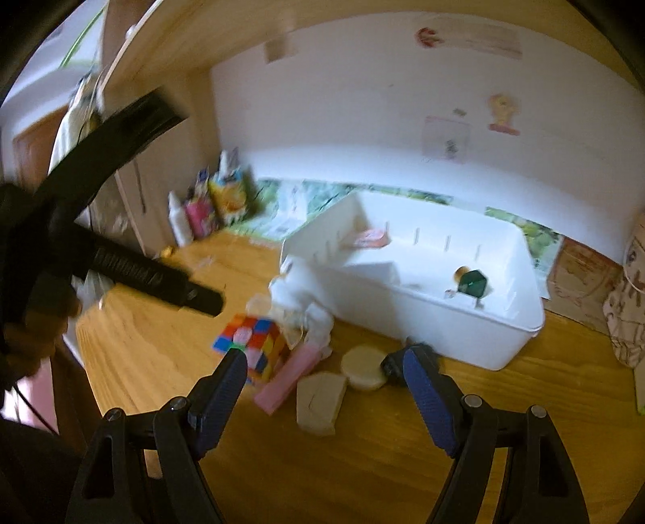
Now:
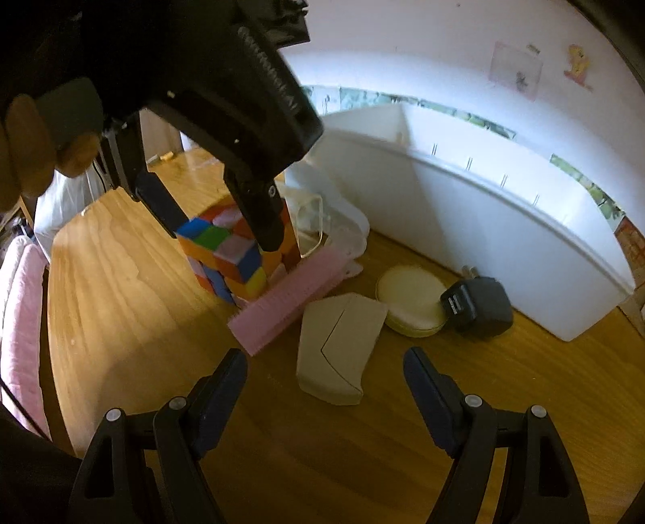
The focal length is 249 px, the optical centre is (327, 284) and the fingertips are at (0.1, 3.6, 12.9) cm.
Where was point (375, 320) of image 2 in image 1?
[339, 385]
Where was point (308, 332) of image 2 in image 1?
[301, 398]
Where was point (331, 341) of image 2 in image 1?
[314, 400]
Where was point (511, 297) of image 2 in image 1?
[441, 351]
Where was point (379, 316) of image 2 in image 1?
[341, 383]
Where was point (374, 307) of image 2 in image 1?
[338, 378]
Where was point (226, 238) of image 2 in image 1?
[247, 352]
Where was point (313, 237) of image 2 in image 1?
[297, 332]
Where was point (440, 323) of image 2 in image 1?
[382, 381]
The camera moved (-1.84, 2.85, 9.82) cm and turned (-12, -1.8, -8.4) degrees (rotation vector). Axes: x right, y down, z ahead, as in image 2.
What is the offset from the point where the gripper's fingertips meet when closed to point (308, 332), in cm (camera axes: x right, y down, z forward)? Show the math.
Same point in image 1: (301, 398)
Lens distortion: too large to triangulate
Estimated depth ≈ 12.3 cm
Right of the camera = (x − centre x) × depth / focal length = (308 − 327) × 12.3 / 249 = -0.9 cm
Down from the camera = (y − centre y) × depth / focal length = (332 − 284) × 12.3 / 249 = 2.4 cm
Offset = (right, down, depth) − fingertips = (-0.9, 2.4, 12.3) − (0.1, 3.6, 12.9) = (-1.0, -1.2, -0.6) cm
Would the fingertips close on that exact spot? maybe
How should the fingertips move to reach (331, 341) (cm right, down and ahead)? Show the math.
Same point in image 1: (314, 400)
Lens distortion: too large to triangulate
Estimated depth ≈ 12.0 cm
Right of the camera = (x − centre x) × depth / focal length = (331 − 327) × 12.0 / 249 = 0.2 cm
Down from the camera = (y − centre y) × depth / focal length = (341 − 284) × 12.0 / 249 = 2.7 cm
Offset = (right, down, depth) − fingertips = (0.2, 2.7, 12.0) − (0.1, 3.6, 12.9) = (0.1, -0.9, -0.9) cm
Would the fingertips close on that exact spot? maybe
